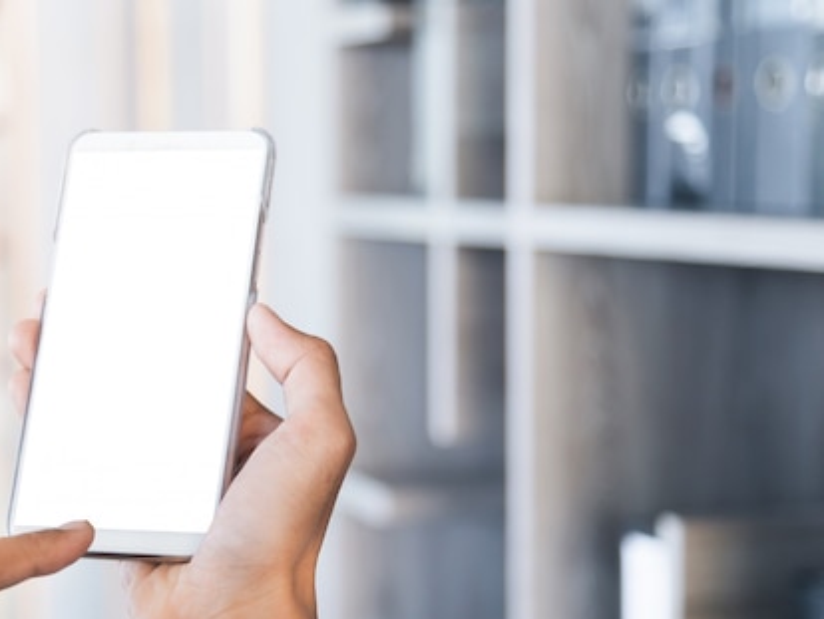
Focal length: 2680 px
Is the point at (478,325) farther from the camera than the point at (815,156), or is it the other way around?
the point at (478,325)
distance camera the point at (223,293)
Report lengths in cm.
about 92.7 centimeters
From the camera, how far is the smartphone located at (146,337)? Report lengths in cm.
about 92.6 centimeters
Can you tell how far the point at (663,176) is from the camera? Report lengths in cm.
about 113.0 centimeters
Roughly how far is the point at (815,156) from the smartphone located at (146,337) in the actual scene? Report lengths in cm.
about 27.9 centimeters
